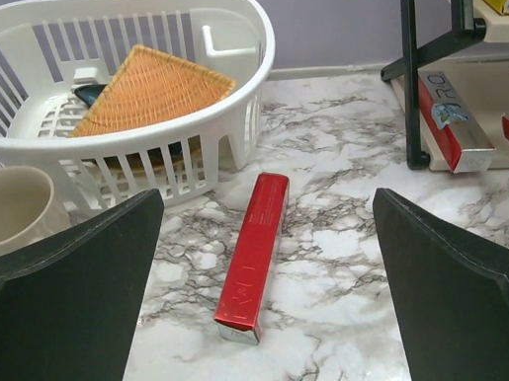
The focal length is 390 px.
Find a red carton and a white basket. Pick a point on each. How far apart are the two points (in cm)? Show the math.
Red carton: at (237, 311), depth ≈ 36.8 cm
White basket: at (34, 49), depth ≈ 59.0 cm
Gap in the image plane ≈ 45.8 cm
Depth gap = 59.0 - 36.8 = 22.2 cm
Straight-line distance = √(gap in the image plane² + depth gap²) = √(45.8² + 22.2²) = 50.9 cm
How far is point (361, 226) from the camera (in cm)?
49.3
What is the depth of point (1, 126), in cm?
54.4
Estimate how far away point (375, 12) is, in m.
0.69
